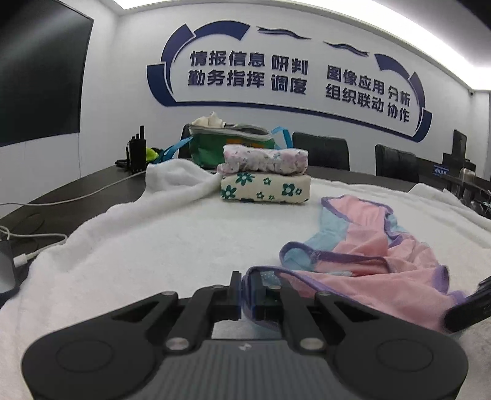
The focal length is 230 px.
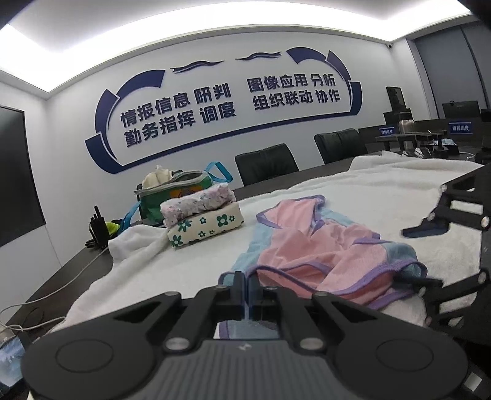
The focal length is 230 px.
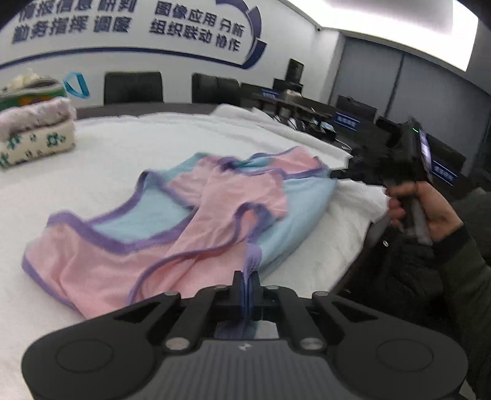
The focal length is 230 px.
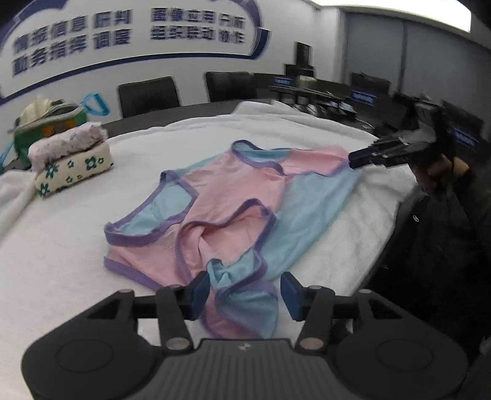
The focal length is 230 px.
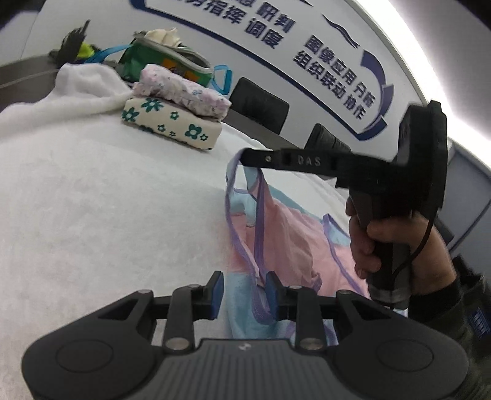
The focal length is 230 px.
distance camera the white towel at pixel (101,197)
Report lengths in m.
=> 0.190
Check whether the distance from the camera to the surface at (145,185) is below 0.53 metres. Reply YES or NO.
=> YES
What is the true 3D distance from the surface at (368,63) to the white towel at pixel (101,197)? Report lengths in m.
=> 3.489
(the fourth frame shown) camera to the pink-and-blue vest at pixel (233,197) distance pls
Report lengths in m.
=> 0.302
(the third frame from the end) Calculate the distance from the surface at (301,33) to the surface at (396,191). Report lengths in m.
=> 4.509
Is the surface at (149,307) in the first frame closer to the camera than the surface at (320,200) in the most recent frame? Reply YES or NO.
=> YES
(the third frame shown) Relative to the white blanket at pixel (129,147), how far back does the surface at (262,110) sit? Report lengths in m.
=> 0.530
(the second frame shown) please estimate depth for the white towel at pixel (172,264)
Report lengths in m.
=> 0.422
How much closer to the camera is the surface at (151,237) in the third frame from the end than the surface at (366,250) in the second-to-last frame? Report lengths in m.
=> 0.046
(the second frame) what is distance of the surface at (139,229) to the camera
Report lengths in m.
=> 0.575
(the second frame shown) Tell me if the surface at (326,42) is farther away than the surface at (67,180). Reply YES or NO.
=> YES
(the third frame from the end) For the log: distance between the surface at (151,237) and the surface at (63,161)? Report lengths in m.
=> 0.276
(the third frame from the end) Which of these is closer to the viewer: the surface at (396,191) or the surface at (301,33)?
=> surface at (396,191)
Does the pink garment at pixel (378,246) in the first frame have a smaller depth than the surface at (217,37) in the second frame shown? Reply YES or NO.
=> YES
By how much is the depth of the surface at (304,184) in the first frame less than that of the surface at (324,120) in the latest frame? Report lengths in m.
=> 2.327
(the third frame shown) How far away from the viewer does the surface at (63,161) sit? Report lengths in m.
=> 0.292
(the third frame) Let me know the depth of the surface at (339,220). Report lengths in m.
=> 0.316
